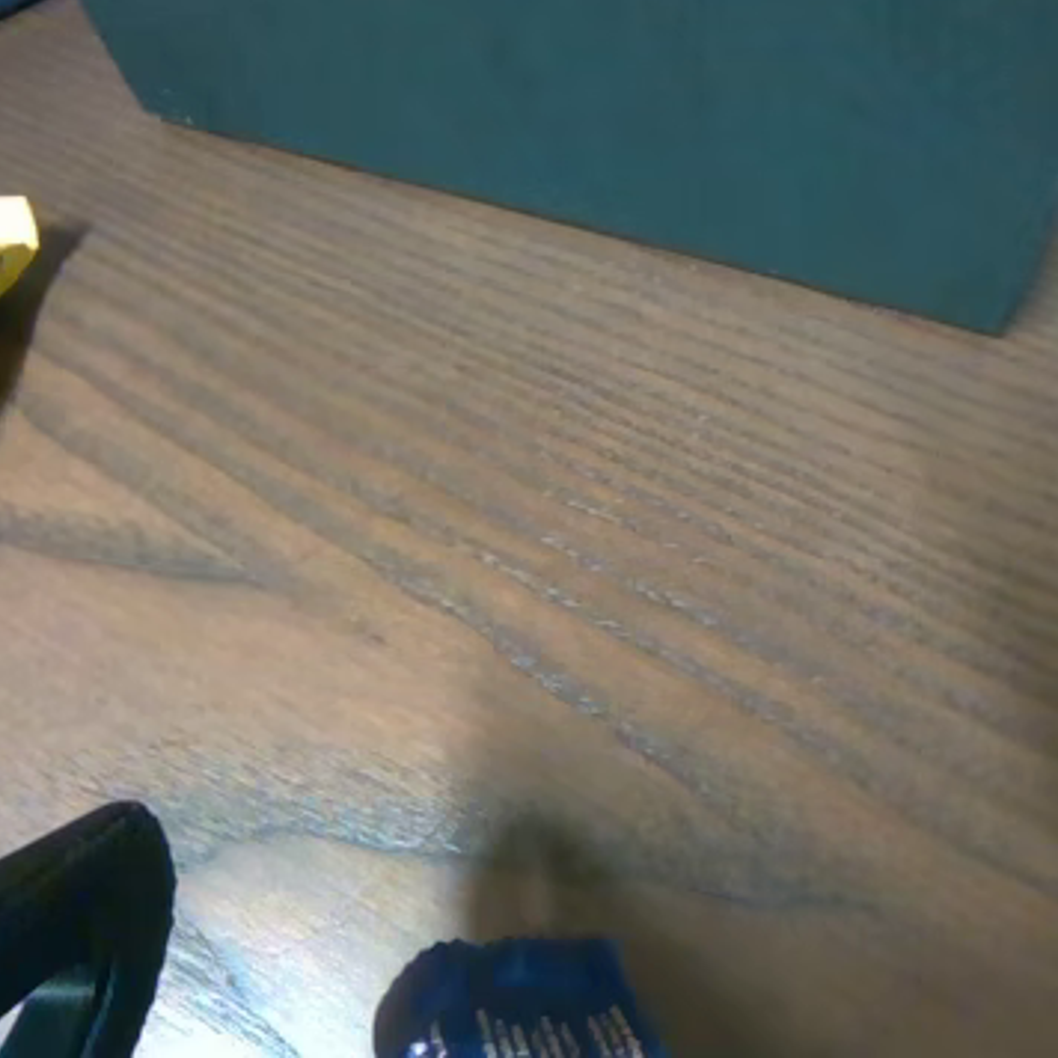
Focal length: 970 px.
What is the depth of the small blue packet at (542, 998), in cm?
12.4
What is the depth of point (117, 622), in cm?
16.8
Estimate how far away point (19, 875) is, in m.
0.075
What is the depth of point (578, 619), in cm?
16.3
